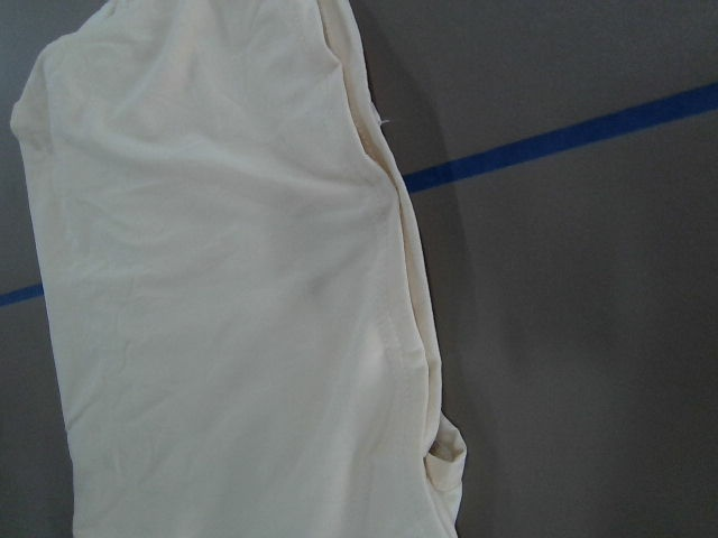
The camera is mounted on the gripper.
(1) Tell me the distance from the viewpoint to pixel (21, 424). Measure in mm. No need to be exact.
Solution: About 431 mm.
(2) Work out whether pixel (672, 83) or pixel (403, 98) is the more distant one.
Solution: Looks like pixel (403, 98).
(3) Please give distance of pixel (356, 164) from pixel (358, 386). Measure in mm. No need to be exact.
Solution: The distance is about 114 mm.
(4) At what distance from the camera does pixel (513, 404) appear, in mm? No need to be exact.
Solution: Roughly 242 mm.
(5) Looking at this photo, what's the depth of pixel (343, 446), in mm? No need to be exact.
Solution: Its depth is about 274 mm.
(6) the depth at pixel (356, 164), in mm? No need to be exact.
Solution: 257 mm from the camera.
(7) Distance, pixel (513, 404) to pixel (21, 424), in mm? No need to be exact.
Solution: Looks like 407 mm.
